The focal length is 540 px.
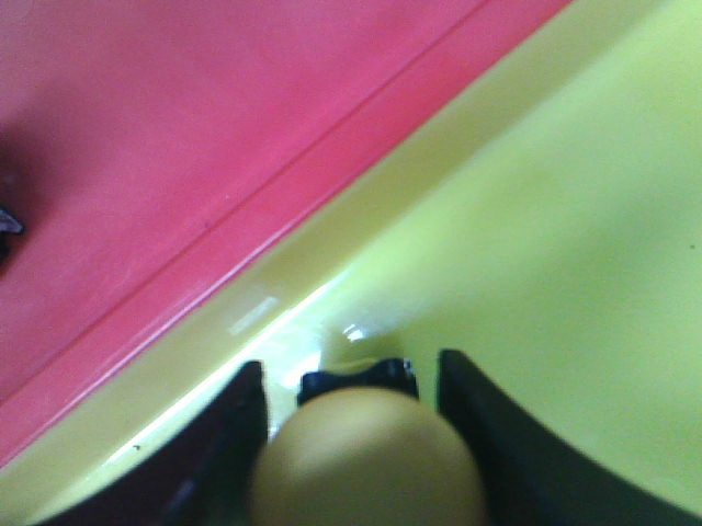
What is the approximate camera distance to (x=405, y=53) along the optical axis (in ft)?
0.56

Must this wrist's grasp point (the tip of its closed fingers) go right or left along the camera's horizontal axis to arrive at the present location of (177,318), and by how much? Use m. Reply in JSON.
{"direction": "left", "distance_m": 0.049}

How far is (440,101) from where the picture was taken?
0.14 m

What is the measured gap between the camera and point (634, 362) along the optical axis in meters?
0.15

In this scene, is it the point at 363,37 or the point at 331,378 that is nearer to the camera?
the point at 331,378

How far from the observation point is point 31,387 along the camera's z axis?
14.8cm

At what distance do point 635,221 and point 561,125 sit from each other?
35mm

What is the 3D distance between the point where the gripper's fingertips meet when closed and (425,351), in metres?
0.05

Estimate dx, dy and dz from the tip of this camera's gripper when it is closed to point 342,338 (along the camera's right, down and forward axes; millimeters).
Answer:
(-4, -6, 45)

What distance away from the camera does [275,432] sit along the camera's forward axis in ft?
0.30

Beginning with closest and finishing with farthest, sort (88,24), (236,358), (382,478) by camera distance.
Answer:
1. (382,478)
2. (236,358)
3. (88,24)

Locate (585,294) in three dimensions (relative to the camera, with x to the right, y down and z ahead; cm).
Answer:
(6.7, 1.2, 15.3)

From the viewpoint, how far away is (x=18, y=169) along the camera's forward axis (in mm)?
186

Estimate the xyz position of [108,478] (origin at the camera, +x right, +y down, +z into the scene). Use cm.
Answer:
(-7.5, 7.2, 17.1)

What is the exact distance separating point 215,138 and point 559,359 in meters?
0.12

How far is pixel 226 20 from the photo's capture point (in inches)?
7.07

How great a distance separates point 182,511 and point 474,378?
0.06 meters

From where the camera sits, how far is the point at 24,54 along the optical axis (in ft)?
0.62

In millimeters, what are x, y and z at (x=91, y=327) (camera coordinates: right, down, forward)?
(-83, 25, 177)

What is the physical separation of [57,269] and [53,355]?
1.12 inches

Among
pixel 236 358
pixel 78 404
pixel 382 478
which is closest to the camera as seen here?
pixel 382 478

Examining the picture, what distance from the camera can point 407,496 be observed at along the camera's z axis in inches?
3.31

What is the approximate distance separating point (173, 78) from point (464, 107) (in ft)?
0.32

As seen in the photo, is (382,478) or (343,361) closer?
(382,478)

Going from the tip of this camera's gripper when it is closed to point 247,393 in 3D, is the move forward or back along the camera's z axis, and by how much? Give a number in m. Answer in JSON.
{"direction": "back", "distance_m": 0.022}

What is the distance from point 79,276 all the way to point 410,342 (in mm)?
111

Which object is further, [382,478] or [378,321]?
[378,321]
